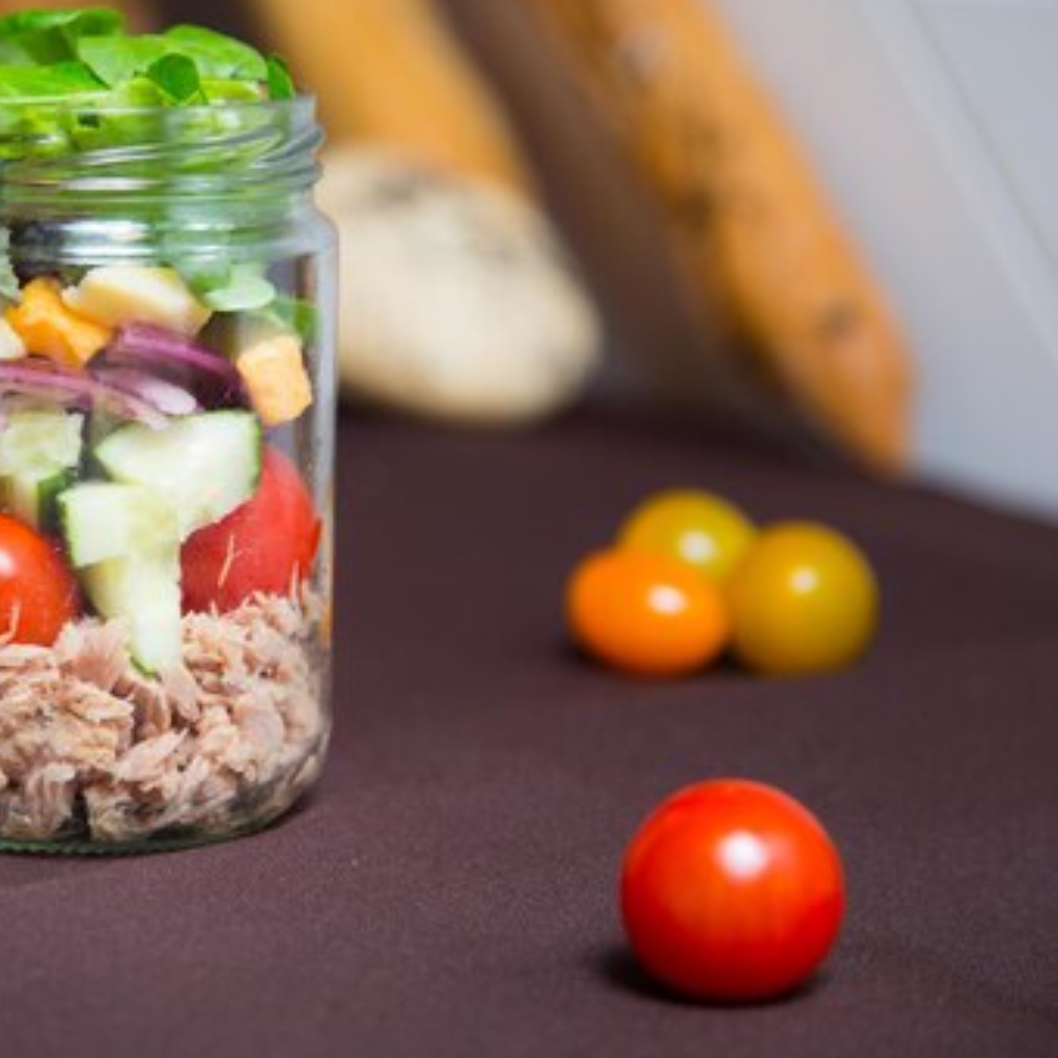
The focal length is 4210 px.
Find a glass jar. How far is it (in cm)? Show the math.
Position in the image: (76, 471)
Edge pixels: (70, 110), (76, 851)
Size in the image = √((76 - 70)² + (851 - 110)²) = 741 px
Real size ≈ 10.7 cm
Depth = focal length × real size / size in the image = 4210 × 10.7 / 741 = 60.8 cm
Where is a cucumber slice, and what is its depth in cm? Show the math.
Position in the image: (191, 465)
Edge pixels: (98, 458), (259, 465)
Size in the image = √((259 - 98)² + (465 - 458)²) = 161 px
Real size ≈ 2.3 cm
Depth = focal length × real size / size in the image = 4210 × 2.3 / 161 = 60.1 cm
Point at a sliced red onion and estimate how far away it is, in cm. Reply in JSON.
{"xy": [32, 381], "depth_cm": 60.0}
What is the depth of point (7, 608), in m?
0.599
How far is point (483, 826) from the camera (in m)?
0.650
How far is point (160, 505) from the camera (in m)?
0.600
